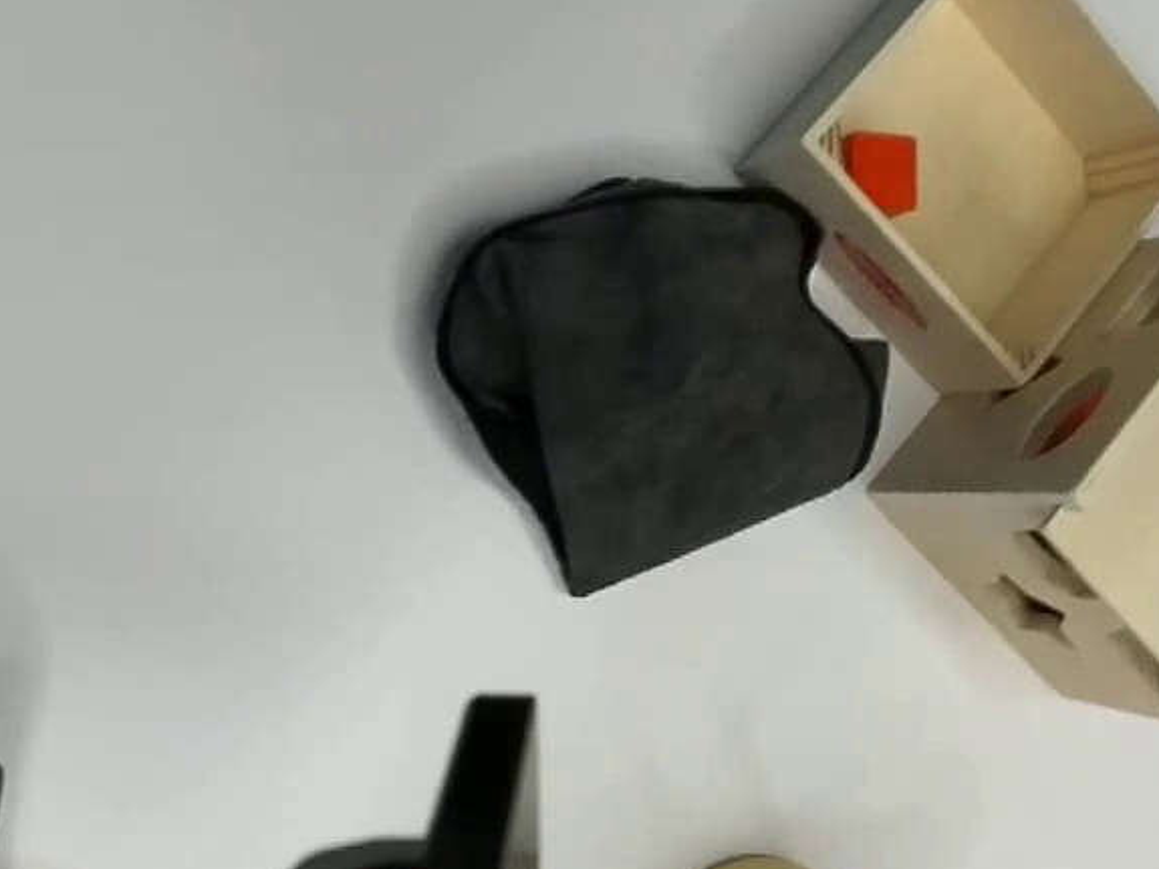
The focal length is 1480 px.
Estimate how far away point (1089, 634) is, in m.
0.582
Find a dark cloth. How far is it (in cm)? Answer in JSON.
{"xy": [668, 392], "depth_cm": 53.5}
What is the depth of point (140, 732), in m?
0.520
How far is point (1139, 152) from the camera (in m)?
0.617
